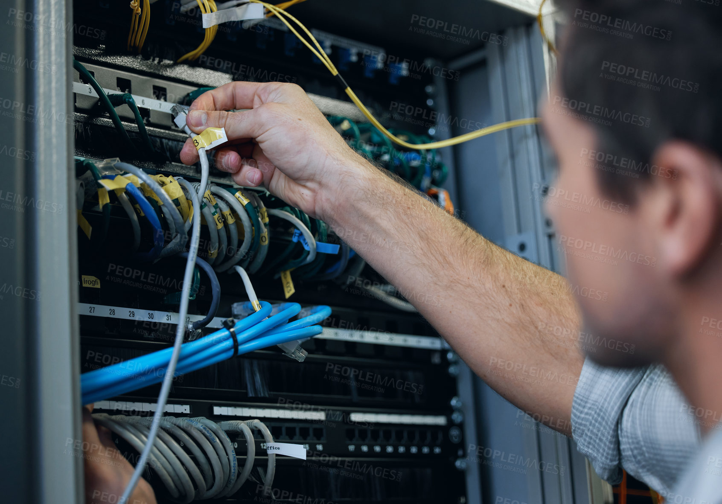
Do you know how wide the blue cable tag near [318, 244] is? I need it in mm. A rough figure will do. 12
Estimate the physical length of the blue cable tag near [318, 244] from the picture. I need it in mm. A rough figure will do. 58
